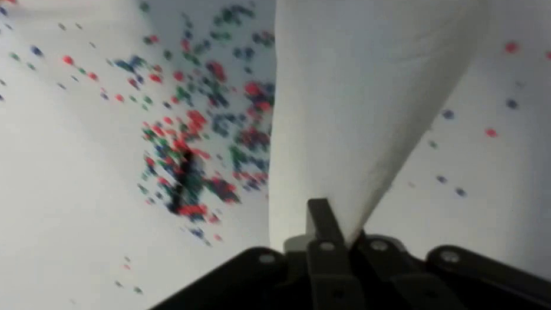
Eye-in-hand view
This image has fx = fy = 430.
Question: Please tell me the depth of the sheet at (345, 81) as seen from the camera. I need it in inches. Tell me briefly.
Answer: The sheet at (345, 81) is at a depth of 6.1 in.

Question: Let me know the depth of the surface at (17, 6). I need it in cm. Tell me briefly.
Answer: Looking through the camera, the surface at (17, 6) is about 38.5 cm away.

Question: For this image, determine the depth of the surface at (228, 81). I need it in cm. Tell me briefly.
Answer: The z-distance from the camera to the surface at (228, 81) is 39.6 cm.

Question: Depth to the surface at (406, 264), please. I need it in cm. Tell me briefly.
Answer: Relative to the camera, the surface at (406, 264) sits at a depth of 12.0 cm.

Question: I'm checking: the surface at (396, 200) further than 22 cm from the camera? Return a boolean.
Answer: True

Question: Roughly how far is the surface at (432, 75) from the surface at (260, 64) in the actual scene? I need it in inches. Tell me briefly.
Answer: The surface at (432, 75) and the surface at (260, 64) sit about 10.0 in from each other.

